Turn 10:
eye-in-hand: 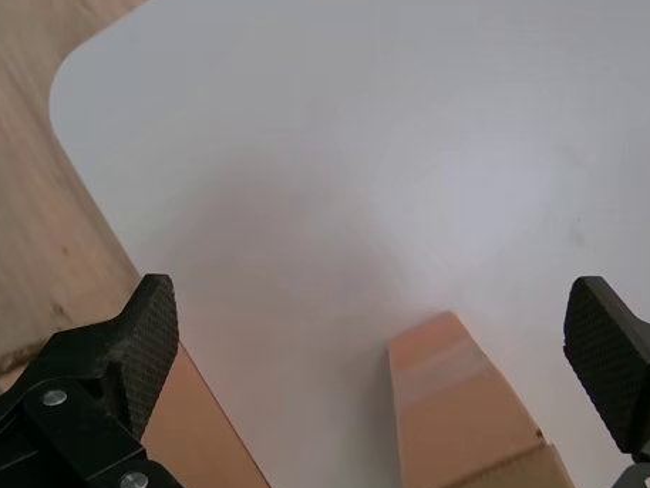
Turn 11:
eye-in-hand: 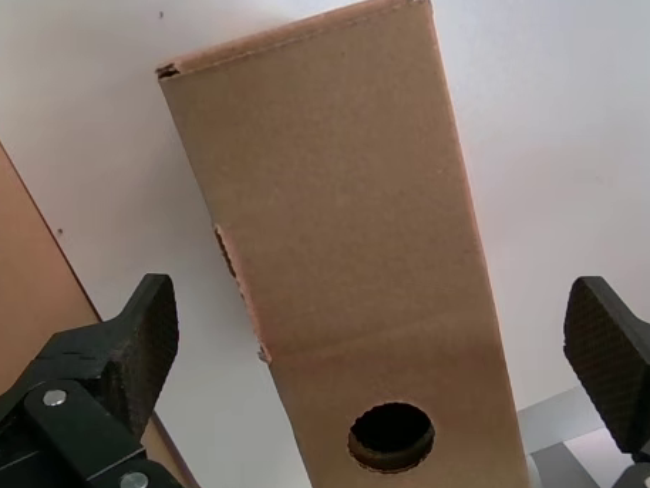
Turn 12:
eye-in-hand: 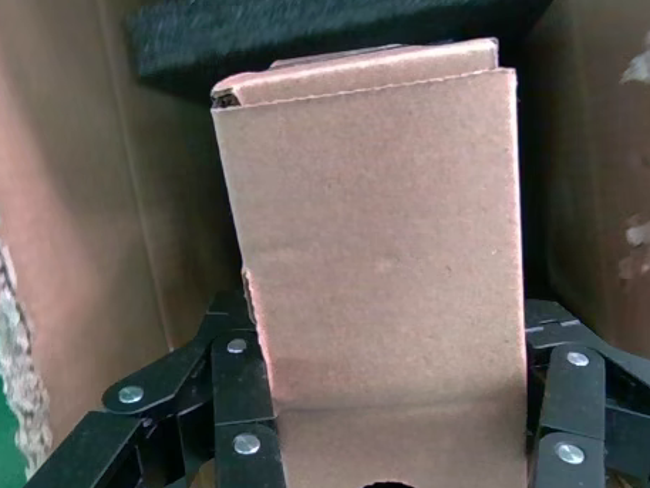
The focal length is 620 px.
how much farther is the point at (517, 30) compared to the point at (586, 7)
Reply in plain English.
The distance from the camera to the point at (517, 30) exceeds that to the point at (586, 7) by 89 millimeters.
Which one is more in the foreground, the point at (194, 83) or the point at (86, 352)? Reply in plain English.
For the point at (194, 83) versus the point at (86, 352), closer to the camera is the point at (86, 352).
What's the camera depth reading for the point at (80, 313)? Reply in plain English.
Relative to the camera, the point at (80, 313) sits at a depth of 323 millimeters.
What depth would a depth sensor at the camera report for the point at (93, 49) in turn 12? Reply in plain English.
In camera coordinates, the point at (93, 49) in turn 12 has a depth of 382 millimeters.
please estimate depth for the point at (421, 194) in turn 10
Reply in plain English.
The picture puts the point at (421, 194) in turn 10 at a depth of 428 millimeters.
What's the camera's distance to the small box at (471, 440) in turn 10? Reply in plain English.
The small box at (471, 440) in turn 10 is at a depth of 218 millimeters.
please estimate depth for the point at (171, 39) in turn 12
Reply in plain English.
The camera sees the point at (171, 39) in turn 12 at a depth of 396 millimeters.
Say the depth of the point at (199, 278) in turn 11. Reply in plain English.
The camera is separated from the point at (199, 278) in turn 11 by 399 millimeters.
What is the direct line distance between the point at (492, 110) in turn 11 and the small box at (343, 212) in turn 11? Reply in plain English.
The direct distance between the point at (492, 110) in turn 11 and the small box at (343, 212) in turn 11 works out to 285 millimeters.
